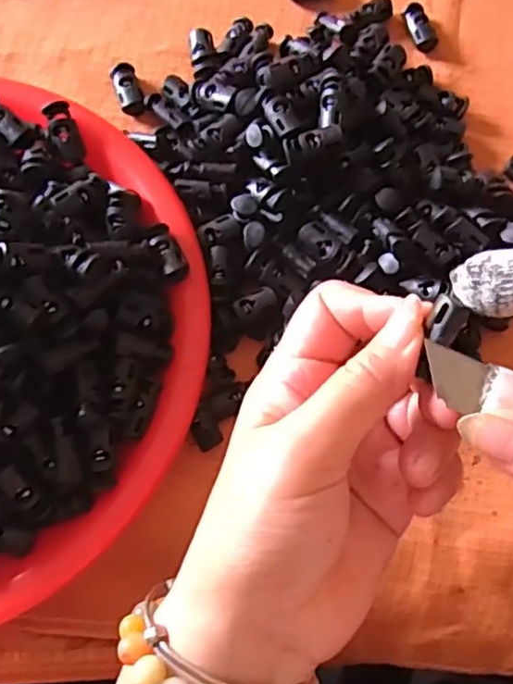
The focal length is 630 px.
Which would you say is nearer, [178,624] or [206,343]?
[178,624]

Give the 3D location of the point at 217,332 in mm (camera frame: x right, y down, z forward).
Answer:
(-18, -4, 287)

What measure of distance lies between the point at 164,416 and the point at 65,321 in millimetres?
56

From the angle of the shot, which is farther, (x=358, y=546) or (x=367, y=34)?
(x=367, y=34)

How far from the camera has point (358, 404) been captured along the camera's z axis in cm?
18.5

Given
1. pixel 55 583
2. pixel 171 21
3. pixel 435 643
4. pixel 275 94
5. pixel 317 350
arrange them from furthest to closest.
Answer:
pixel 171 21 > pixel 275 94 > pixel 435 643 > pixel 55 583 > pixel 317 350

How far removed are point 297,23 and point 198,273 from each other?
0.17m

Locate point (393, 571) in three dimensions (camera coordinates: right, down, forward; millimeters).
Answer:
(60, 101, 269)

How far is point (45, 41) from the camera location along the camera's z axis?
365mm

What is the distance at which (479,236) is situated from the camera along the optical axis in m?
0.28

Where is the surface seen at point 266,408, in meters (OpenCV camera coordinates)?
(0.003, 0.022, 0.205)

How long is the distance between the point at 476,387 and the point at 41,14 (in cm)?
32.8

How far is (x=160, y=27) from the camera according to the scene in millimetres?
366

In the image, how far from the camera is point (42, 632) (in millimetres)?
274

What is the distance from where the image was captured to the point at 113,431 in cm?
25.6

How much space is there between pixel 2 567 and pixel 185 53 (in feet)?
0.91

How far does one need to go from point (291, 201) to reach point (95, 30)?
0.17 meters

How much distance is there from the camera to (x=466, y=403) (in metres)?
0.19

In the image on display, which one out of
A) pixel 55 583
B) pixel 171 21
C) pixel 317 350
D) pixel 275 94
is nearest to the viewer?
pixel 317 350

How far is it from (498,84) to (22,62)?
26.2cm

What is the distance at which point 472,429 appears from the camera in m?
0.18

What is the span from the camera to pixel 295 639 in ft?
0.62
